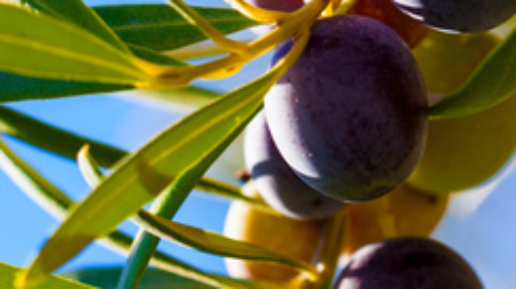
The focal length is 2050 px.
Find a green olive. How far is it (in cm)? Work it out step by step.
Pixel: (472, 131)
Endpoints: (459, 36), (470, 188)
Apparent size = sqrt((470 - 459)^2 + (188 - 36)^2) = 152 px
Actual size: about 1.8 cm
Depth = focal length * actual size / apparent size = 2050 * 1.8 / 152 = 24.3 cm
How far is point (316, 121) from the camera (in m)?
0.213
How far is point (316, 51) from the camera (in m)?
0.216
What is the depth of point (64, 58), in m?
0.206
